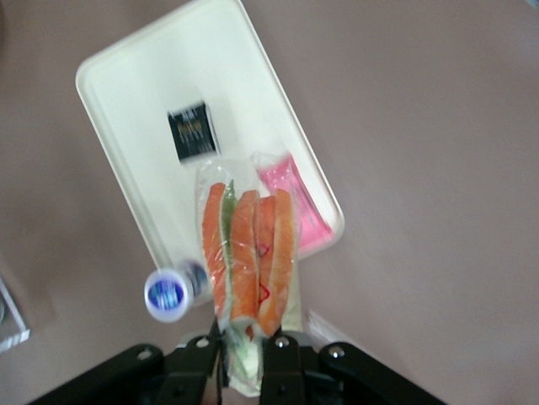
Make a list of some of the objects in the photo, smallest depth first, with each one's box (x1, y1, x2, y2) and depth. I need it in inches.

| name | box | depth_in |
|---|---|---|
| white bottle | [144, 261, 211, 323] | 14.9 |
| pink plastic packet | [257, 154, 334, 255] | 16.4 |
| black small box | [168, 103, 219, 163] | 17.1 |
| white plastic tray | [76, 0, 344, 267] | 18.0 |

